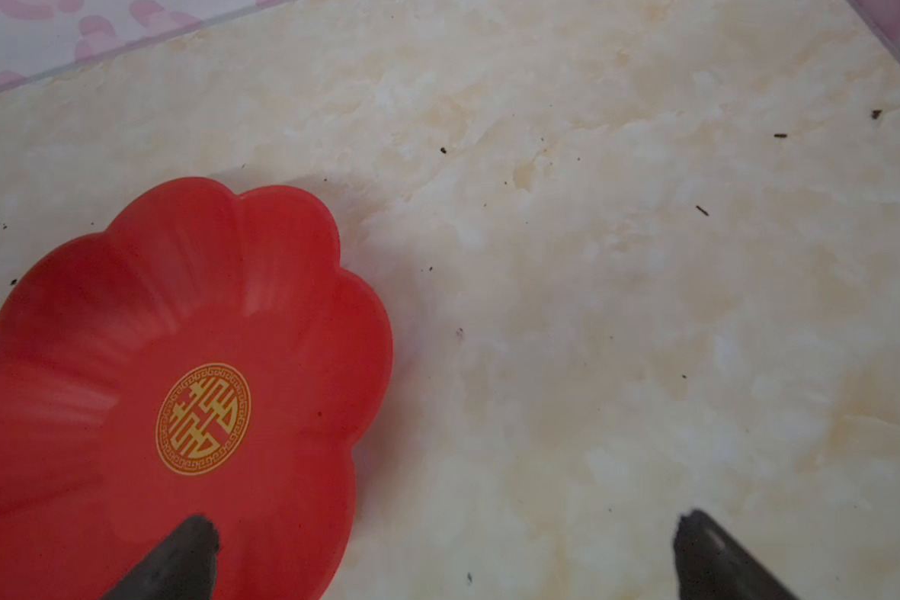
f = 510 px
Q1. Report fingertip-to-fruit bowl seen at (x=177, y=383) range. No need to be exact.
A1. 27 centimetres

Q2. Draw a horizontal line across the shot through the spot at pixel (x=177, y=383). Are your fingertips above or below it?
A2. below

